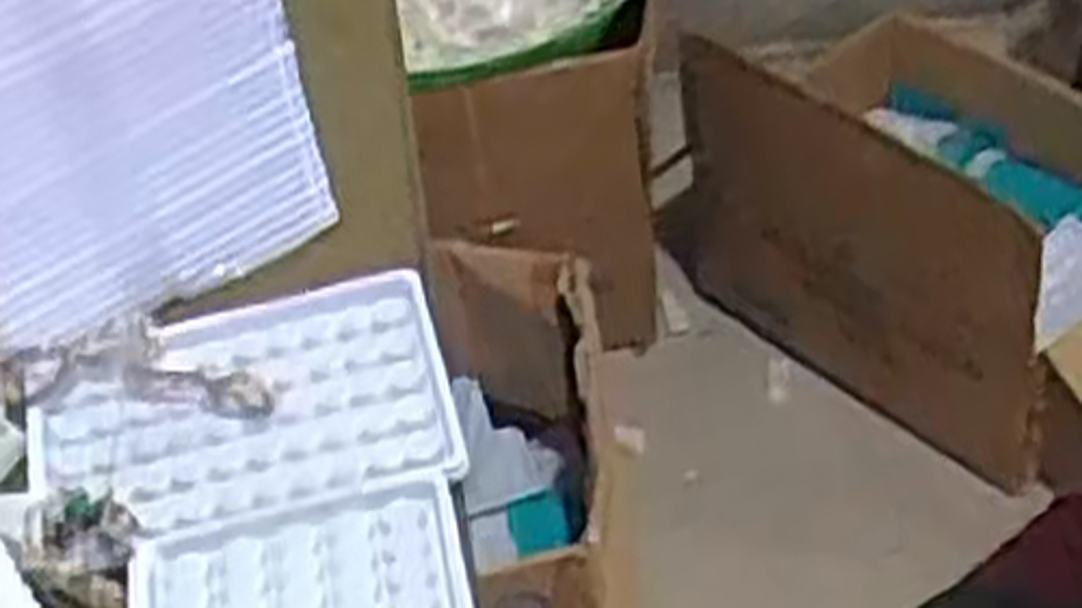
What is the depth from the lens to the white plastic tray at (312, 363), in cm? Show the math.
Edge pixels: (27, 451), (448, 376)
Real span across the view ≈ 13.8 cm
Span in the image = √((448 − 27)² + (451 − 376)²) = 428 px
Focal length ≈ 1720 px
Distance from the camera = focal length × real span ÷ span in the image = 1720 × 13.8 ÷ 428 = 55.5 cm
